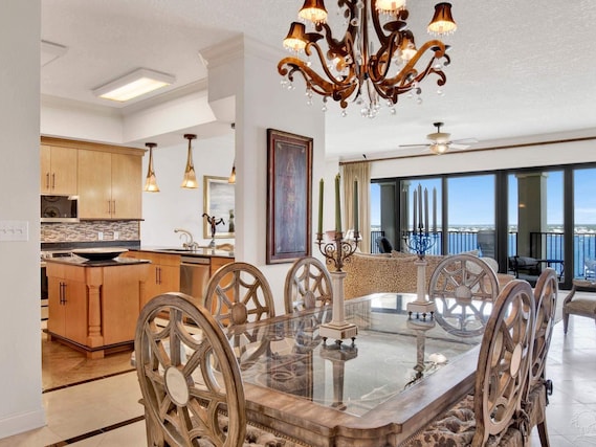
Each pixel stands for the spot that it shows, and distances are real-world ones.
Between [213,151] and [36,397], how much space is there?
20.3 feet

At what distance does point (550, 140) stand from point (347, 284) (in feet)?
15.5

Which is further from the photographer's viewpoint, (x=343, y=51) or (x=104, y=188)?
(x=104, y=188)

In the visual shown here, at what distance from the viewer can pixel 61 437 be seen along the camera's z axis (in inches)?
97.0

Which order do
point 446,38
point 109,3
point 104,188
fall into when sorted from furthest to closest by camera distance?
point 104,188
point 446,38
point 109,3

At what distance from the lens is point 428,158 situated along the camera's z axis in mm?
9102

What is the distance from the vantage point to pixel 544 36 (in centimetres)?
361

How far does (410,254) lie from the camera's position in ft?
18.3

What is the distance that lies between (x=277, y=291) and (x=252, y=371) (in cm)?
248

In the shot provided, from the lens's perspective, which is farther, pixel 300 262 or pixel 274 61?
pixel 274 61

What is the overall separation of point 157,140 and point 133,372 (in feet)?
10.7

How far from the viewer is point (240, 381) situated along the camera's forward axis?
42.4 inches

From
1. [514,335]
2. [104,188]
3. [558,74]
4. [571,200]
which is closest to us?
[514,335]

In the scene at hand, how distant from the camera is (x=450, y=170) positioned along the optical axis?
878cm

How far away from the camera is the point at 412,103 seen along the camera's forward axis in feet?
18.5

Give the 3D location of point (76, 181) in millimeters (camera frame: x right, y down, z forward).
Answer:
(-2995, -567, 6025)

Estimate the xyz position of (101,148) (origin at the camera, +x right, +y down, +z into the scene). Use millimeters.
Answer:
(-2746, -1051, 6202)

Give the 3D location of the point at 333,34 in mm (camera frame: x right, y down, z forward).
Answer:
(282, -1502, 3537)

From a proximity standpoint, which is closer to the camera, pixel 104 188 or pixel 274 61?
pixel 274 61

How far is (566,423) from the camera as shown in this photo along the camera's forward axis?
2707 millimetres

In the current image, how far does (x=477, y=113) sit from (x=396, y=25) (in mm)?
4502

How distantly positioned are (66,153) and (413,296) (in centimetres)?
506

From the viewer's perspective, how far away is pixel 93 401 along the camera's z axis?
9.74 ft
